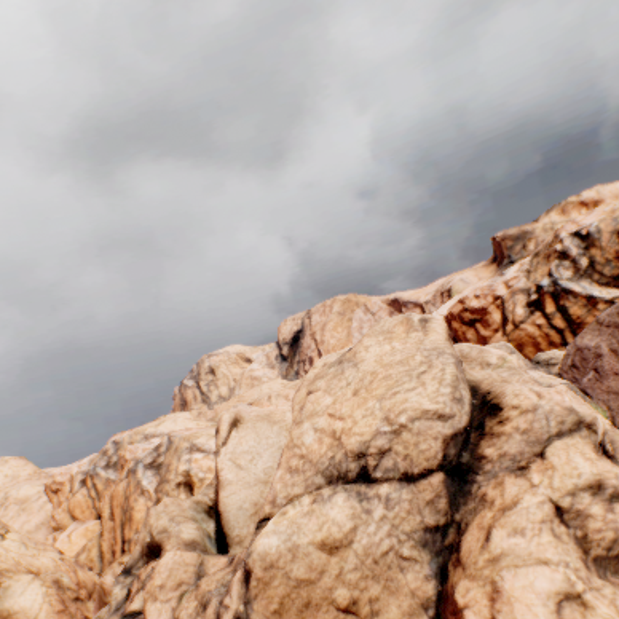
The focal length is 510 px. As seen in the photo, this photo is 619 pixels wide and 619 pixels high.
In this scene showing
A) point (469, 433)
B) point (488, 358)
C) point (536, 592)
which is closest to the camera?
point (536, 592)

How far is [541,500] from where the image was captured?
423cm

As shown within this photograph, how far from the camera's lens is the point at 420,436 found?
5121 mm

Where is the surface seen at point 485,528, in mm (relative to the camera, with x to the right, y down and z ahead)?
(1629, 2026, 4361)

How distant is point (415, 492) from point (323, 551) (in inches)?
46.7

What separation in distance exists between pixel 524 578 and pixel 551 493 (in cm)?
80

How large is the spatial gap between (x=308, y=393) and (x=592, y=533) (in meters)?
3.74

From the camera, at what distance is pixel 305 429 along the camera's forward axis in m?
6.16

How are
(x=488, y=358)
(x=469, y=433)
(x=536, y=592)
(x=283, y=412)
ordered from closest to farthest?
1. (x=536, y=592)
2. (x=469, y=433)
3. (x=488, y=358)
4. (x=283, y=412)

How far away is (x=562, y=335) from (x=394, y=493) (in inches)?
2253

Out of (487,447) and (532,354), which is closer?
(487,447)

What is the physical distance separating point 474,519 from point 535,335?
192 feet

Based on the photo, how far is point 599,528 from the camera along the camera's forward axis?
12.8 ft

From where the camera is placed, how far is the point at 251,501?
806 centimetres

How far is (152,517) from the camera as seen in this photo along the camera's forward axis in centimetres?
1018

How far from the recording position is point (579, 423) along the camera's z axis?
15.3ft

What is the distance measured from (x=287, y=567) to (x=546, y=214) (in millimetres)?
86330

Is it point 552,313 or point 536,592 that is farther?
point 552,313

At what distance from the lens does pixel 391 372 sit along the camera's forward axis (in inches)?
229

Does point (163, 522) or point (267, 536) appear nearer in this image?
point (267, 536)

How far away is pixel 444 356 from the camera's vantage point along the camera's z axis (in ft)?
19.0

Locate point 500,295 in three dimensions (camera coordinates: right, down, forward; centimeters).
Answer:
(2399, -130, 6352)

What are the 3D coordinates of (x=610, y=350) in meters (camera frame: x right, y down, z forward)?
(4.25, 0.60, 6.96)
